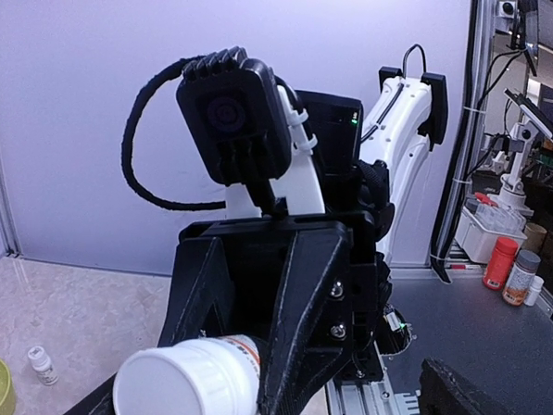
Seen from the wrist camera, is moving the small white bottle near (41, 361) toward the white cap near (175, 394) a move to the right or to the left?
right
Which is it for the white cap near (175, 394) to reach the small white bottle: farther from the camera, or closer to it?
farther
